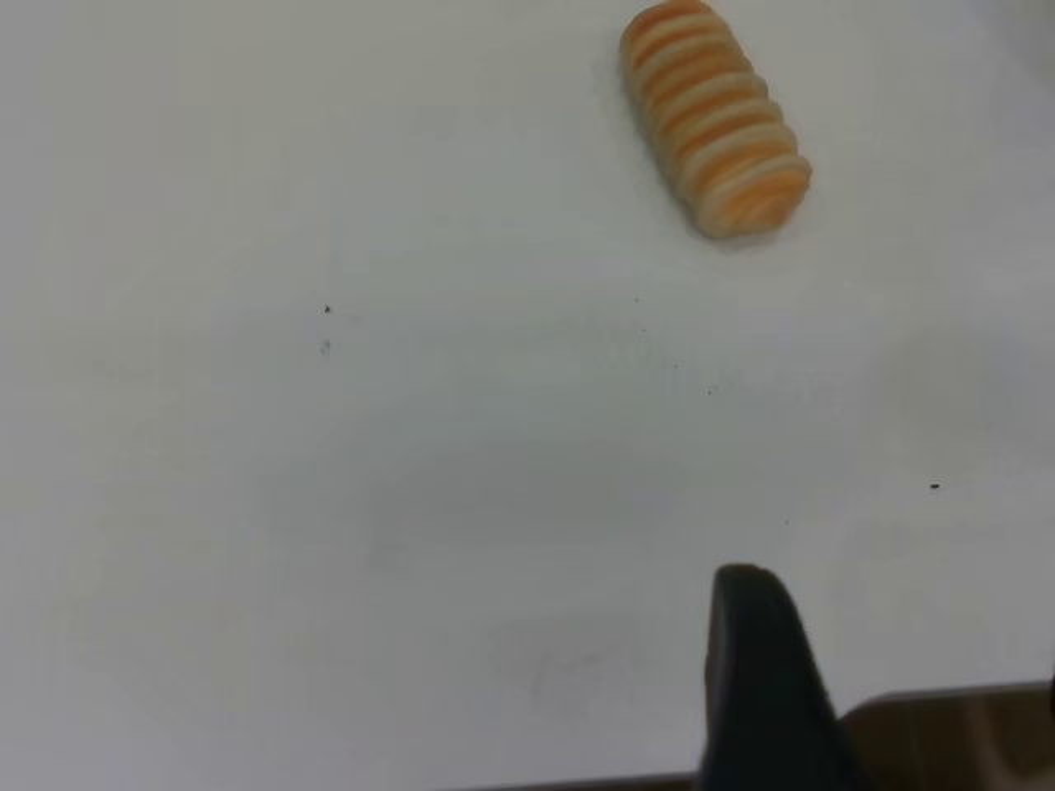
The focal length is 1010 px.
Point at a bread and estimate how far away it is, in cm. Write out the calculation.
Location: (722, 140)
Endpoints: (656, 149), (767, 88)
Size in the image = √((767 - 656)² + (149 - 88)²) = 127 px
True size ≈ 6.3 cm
Distance from the camera = focal length × true size / size in the image = 1010 × 6.3 / 127 = 50.1 cm
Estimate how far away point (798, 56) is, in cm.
58.3
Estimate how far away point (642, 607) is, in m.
0.437
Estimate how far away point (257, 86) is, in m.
0.574
